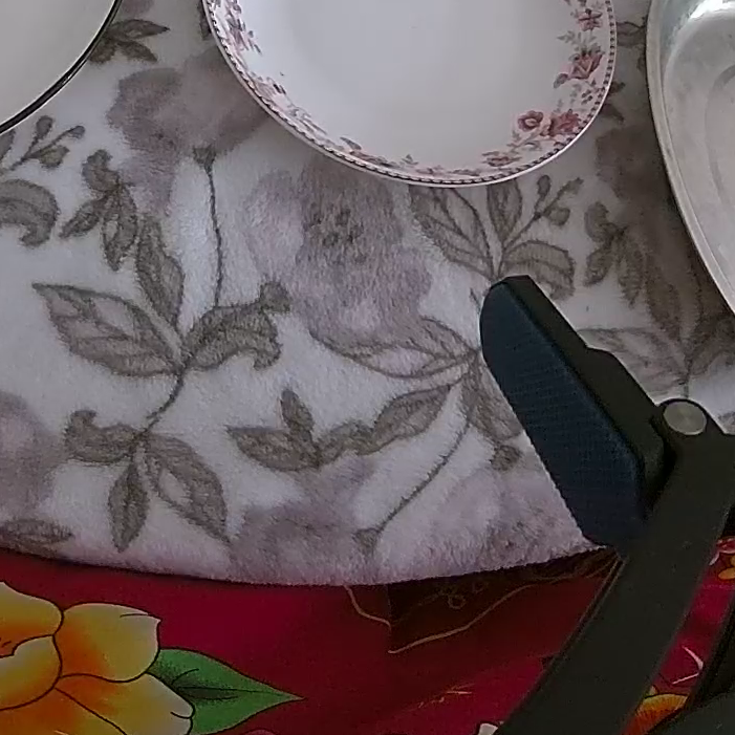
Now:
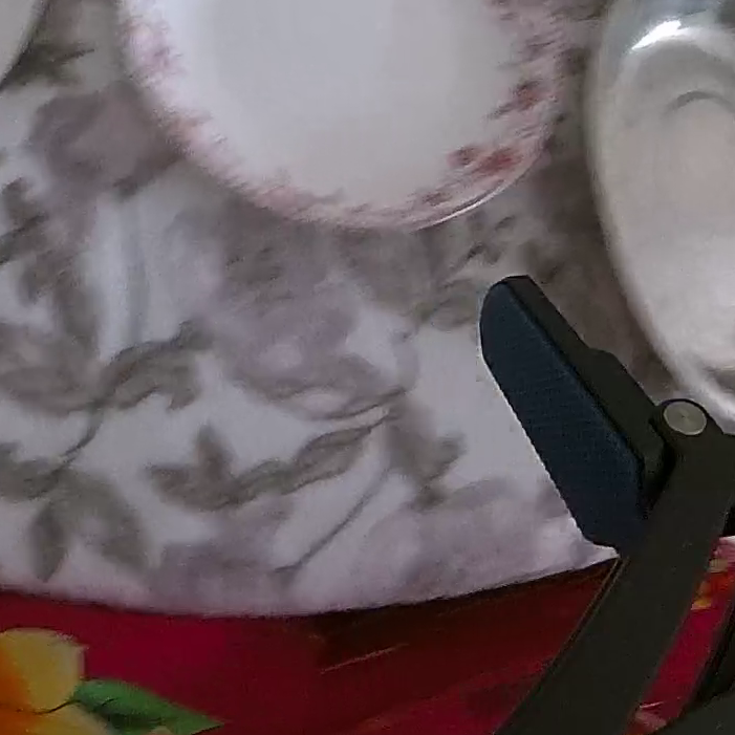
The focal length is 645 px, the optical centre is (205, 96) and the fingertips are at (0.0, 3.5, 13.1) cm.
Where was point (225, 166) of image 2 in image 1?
[305, 130]
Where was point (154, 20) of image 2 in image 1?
out of view
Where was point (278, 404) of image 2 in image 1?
[358, 364]
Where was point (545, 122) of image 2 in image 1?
[602, 89]
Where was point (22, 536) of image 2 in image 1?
[101, 501]
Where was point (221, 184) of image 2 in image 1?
[304, 146]
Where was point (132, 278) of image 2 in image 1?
[214, 242]
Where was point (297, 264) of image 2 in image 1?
[374, 226]
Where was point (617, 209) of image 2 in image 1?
[675, 175]
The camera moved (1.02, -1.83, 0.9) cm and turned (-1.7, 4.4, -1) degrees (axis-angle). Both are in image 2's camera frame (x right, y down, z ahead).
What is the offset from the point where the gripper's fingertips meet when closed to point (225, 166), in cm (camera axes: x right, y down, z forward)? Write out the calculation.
In image 1: (305, 130)
Lens distortion: small
Without the rotation = (305, 130) rotated by (1.7, -4.4, 1) degrees = (254, 112)
Shift in y = 112 - 166 = -54 px
Pixels from centre = 112 - 96 = 16 px
Depth = (focal length × move down - pixels from centre × move ahead) / shift = (645 × (-1.83) - 16 × 0.9) / (-54) = (-1180.35 - 14.4) / (-54) = -1194.75 / (-54) = 22.1 cm
Right of the camera = (x - centre x) × depth / focal length = (225 - 205) × 22.1 / 645 = 0.7 cm
Down from the camera = (y - centre y) × depth / focal length = (166 - 96) × 22.1 / 645 = 2.4 cm
From the fingertips = (right, down, depth) - fingertips = (0.7, 2.4, 22.1) - (0.0, 3.5, 13.1) = (0.7, -1.1, 9.0) cm
Between the fingers? no
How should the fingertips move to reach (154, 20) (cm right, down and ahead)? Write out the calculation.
In image 1: out of view, so can't triangulate
Depth by eye ≈ 24.7 cm
Right of the camera = (x - centre x) × depth / focal length = (154 - 205) × 24.7 / 645 = -2.0 cm
Down from the camera = (y - centre y) × depth / focal length = (20 - 96) × 24.7 / 645 = -2.9 cm
From the fingertips = (right, down, depth) - fingertips = (-2.0, -2.9, 24.7) - (0.0, 3.5, 13.1) = (-2.0, -6.4, 11.6) cm
Between the fingers? no
